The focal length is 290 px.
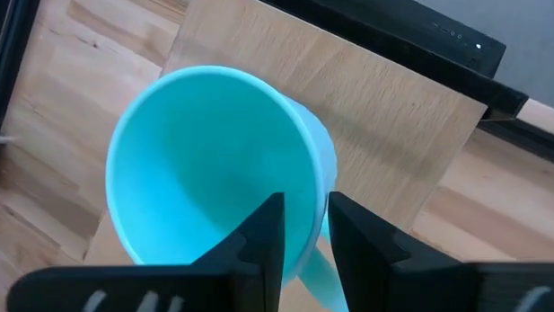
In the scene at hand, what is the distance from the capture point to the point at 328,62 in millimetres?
177

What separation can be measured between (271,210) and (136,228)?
0.065 meters

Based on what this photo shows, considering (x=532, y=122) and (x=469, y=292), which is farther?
(x=532, y=122)

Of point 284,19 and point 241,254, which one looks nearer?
point 241,254

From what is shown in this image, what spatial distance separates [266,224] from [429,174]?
0.421ft

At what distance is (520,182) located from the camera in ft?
0.918

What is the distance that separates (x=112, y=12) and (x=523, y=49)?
118.5cm

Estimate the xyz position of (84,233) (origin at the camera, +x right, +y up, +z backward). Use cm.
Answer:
(-28.3, -11.4, -43.2)

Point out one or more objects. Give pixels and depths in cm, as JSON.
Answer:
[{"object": "mug", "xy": [214, 163], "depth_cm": 14.3}]

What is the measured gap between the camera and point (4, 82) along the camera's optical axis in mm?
446

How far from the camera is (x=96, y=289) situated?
0.035m

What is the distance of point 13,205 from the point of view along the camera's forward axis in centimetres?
46.7

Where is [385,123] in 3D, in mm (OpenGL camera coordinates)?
(65, 19, -172)

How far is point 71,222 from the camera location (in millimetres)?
438

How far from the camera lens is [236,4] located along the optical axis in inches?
7.54

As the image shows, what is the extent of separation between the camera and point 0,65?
1.448 feet

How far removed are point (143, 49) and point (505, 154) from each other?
0.436 metres

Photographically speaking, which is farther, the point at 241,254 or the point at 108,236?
the point at 108,236
